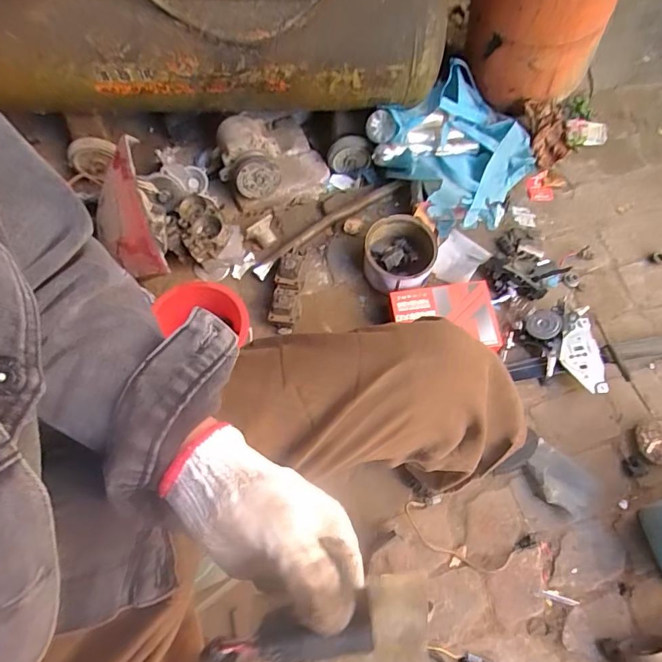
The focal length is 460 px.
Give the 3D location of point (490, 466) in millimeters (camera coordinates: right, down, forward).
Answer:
(270, 229, 738)

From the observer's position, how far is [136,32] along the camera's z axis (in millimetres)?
817

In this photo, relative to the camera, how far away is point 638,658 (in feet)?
2.160

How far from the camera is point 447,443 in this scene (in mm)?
478

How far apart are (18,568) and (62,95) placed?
95.1 centimetres

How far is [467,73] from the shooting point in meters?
1.125

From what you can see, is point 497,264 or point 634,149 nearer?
point 497,264

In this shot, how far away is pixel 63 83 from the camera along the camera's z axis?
87.3 centimetres

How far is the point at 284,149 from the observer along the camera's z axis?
1.110 meters

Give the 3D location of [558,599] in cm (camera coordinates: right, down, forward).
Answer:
(40.8, 48.1, 76.0)

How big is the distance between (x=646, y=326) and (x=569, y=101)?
0.678 m

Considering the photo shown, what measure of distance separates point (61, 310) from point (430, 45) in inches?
35.42

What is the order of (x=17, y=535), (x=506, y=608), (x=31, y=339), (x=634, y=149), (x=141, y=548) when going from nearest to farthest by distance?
(x=17, y=535) → (x=31, y=339) → (x=141, y=548) → (x=506, y=608) → (x=634, y=149)

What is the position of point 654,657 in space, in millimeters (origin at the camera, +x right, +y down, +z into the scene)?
(507, 512, 649)

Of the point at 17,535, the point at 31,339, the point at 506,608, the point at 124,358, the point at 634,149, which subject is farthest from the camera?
the point at 634,149

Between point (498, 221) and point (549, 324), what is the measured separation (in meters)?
0.314

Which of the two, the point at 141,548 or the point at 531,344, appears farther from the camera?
the point at 531,344

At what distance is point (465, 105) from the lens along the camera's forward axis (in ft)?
3.632

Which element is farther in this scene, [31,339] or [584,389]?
[584,389]

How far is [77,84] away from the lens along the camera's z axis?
2.867 feet

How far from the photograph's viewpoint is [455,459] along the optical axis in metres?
0.563

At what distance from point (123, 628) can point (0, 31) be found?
0.907m

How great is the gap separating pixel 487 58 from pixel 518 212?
0.395 metres
